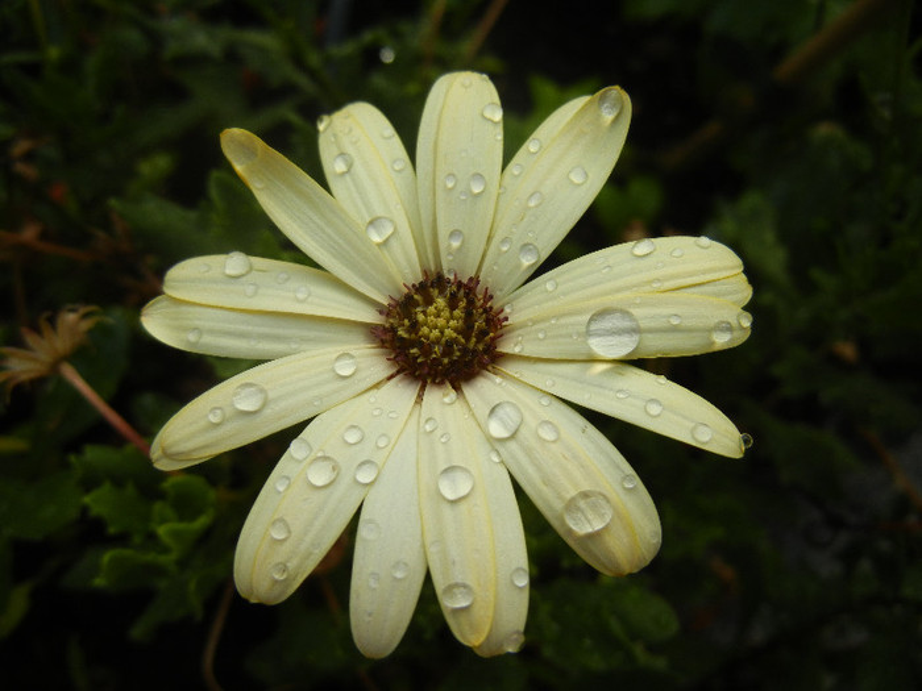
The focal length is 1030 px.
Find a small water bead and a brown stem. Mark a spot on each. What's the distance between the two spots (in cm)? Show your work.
Small water bead: pixel (613, 332), depth ≈ 9.3 cm
Brown stem: pixel (103, 407), depth ≈ 10.5 cm
Difference across the image ≈ 5.1 cm
Depth difference = 10.5 - 9.3 = 1.2 cm
Total distance = √(difference across the image² + depth difference²) = √(5.1² + 1.2²) = 5.2 cm
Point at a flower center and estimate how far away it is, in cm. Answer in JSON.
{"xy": [441, 329], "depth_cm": 10.8}
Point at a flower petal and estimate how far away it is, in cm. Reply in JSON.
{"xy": [456, 515], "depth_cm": 8.8}
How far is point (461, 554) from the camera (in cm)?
8.6
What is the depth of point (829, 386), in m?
0.137
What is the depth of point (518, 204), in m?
0.101
